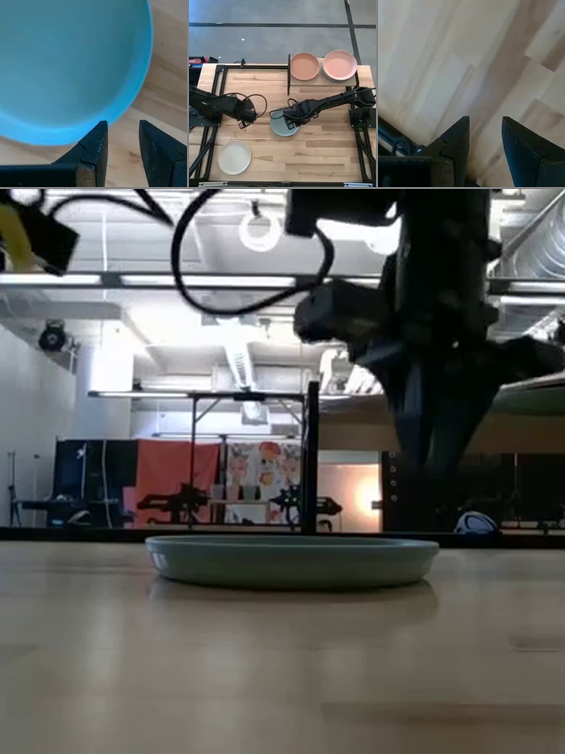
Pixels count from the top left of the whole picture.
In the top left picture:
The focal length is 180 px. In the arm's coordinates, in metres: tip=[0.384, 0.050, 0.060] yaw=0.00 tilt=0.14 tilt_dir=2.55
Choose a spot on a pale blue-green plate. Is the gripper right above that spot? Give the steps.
Pale blue-green plate: at (38, 65)
Going straight down, the gripper lands at: (124, 104)
Offset right in the image ≈ -0.083 m
Offset up in the image ≈ 0.031 m
Image right, in the arm's axes = (cos(yaw), sin(yaw)) = (cos(0.00), sin(0.00)) = (1.000, 0.000)
Image up, in the arm's axes = (-sin(yaw), cos(yaw)) = (0.000, 1.000)
Move = offset right * image right + offset up * image up = -0.083 * (1.000, 0.000) + 0.031 * (0.000, 1.000) = (-0.083, 0.031) m
Target = tip + move = (0.384, 0.050) + (-0.083, 0.031) = (0.301, 0.081) m
Length of the move = sqrt((-0.083)^2 + 0.031^2) = 0.089 m
Lined up (within 0.02 m)? 0.089 >= 0.02, so no
